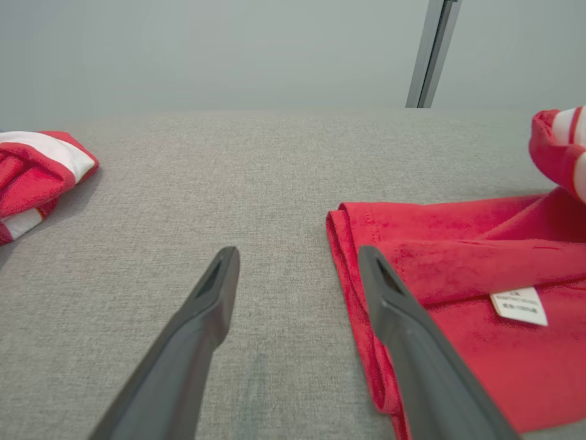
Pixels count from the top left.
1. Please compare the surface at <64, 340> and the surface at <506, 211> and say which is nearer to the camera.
surface at <64, 340>
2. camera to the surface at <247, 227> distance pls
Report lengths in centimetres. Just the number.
20.9
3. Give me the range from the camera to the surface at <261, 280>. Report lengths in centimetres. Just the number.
17.8
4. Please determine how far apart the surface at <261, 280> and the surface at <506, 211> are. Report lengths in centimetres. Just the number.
16.5
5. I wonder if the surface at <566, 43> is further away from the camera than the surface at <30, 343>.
Yes
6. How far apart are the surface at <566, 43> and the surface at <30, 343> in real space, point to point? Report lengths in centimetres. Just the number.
92.0
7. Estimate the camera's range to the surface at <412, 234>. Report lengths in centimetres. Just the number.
17.9
